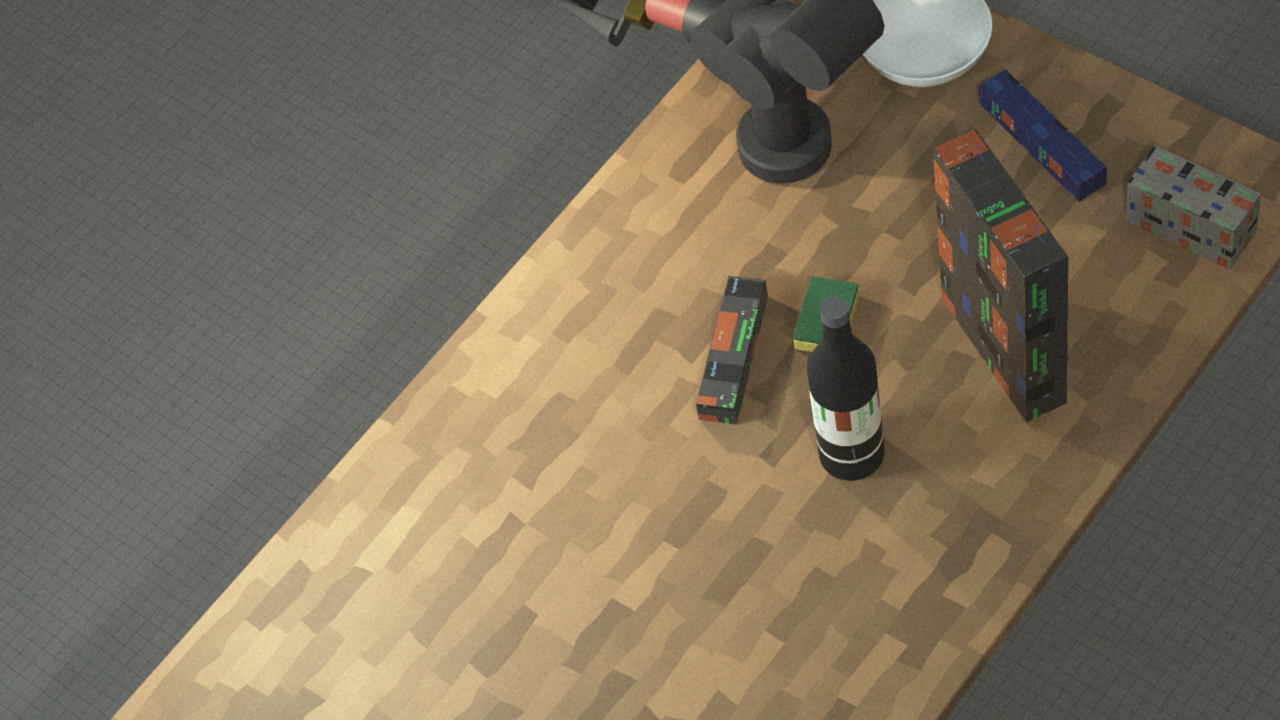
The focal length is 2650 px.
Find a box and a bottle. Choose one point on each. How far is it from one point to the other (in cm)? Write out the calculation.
Box: at (1002, 274), depth ≈ 286.8 cm
Bottle: at (845, 398), depth ≈ 288.3 cm
Difference across the image ≈ 21.6 cm
Depth difference = 288.3 − 286.8 = 1.5 cm
Straight-line distance = √(difference across the image² + depth difference²) = √(21.6² + 1.5²) = 21.7 cm
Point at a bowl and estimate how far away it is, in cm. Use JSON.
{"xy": [930, 40], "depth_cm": 335.9}
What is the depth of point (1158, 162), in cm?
311.9
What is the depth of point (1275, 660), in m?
3.59
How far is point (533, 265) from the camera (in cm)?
325.4
